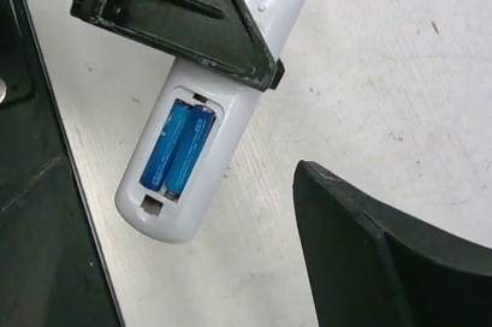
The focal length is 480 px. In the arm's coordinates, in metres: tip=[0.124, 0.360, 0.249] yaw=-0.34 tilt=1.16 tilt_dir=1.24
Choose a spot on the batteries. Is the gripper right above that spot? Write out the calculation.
Batteries: at (178, 147)
Where the gripper would land: (185, 199)
Offset right in the image ≈ -0.003 m
Offset up in the image ≈ 0.024 m
Image right, in the arm's axes = (cos(yaw), sin(yaw)) = (cos(-0.34), sin(-0.34)) = (0.943, -0.333)
Image up, in the arm's axes = (-sin(yaw), cos(yaw)) = (0.333, 0.943)
Move = offset right × image right + offset up × image up = -0.003 × (0.943, -0.333) + 0.024 × (0.333, 0.943) = (0.005, 0.024) m
Target = tip + move = (0.124, 0.360) + (0.005, 0.024) = (0.129, 0.384) m
Distance to move = √(0.005² + 0.024²) = 0.025 m
Lined up (within 0.02 m)? 0.025 ≥ 0.02, so no
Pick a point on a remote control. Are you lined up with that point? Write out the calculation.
Remote control: at (205, 113)
Where the gripper would land: (185, 199)
Offset right in the image ≈ 0.009 m
Offset up in the image ≈ 0.038 m
Image right, in the arm's axes = (cos(yaw), sin(yaw)) = (cos(-0.34), sin(-0.34)) = (0.943, -0.333)
Image up, in the arm's axes = (-sin(yaw), cos(yaw)) = (0.333, 0.943)
Move = offset right × image right + offset up × image up = 0.009 × (0.943, -0.333) + 0.038 × (0.333, 0.943) = (0.021, 0.033) m
Target = tip + move = (0.124, 0.360) + (0.021, 0.033) = (0.145, 0.393) m
Distance to move = √(0.021² + 0.033²) = 0.039 m
Lined up (within 0.02 m)? 0.039 ≥ 0.02, so no
